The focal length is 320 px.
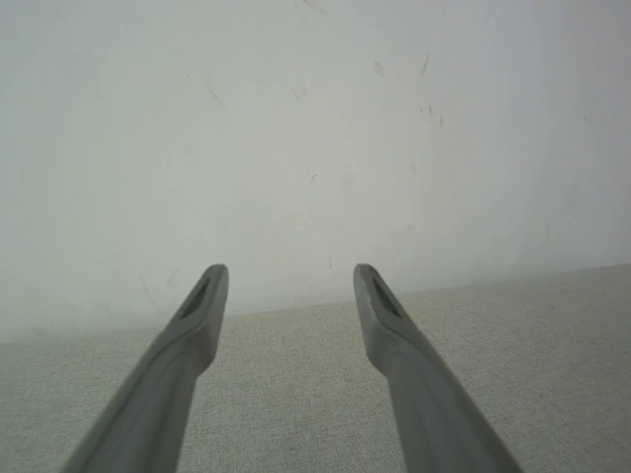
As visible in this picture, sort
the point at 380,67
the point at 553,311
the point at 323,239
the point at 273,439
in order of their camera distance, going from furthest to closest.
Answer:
the point at 323,239, the point at 380,67, the point at 553,311, the point at 273,439

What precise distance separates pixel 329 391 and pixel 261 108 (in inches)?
12.50

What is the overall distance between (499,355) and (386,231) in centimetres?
27.1

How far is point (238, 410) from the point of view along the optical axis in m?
0.23

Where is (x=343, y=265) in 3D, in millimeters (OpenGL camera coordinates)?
(43, -46, -508)

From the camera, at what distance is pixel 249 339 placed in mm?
301

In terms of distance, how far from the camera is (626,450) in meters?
0.18

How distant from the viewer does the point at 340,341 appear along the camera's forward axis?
0.950ft

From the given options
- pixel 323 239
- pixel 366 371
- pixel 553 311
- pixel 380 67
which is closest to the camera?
pixel 366 371

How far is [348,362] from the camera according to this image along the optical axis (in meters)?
0.26

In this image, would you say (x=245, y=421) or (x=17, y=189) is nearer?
(x=245, y=421)

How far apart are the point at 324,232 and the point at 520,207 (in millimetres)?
352

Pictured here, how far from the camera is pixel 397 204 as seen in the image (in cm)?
49.4

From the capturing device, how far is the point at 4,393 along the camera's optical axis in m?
0.26

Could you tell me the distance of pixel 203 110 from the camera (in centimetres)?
36.9

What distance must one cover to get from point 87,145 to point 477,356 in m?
0.44

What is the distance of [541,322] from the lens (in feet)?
0.96

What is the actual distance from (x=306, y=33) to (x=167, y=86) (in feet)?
0.56

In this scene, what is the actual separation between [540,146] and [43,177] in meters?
0.70

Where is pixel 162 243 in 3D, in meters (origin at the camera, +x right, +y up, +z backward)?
(-0.202, -0.009, -0.416)

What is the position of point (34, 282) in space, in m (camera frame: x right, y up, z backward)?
(-0.359, -0.060, -0.389)

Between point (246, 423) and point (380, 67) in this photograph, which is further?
point (380, 67)
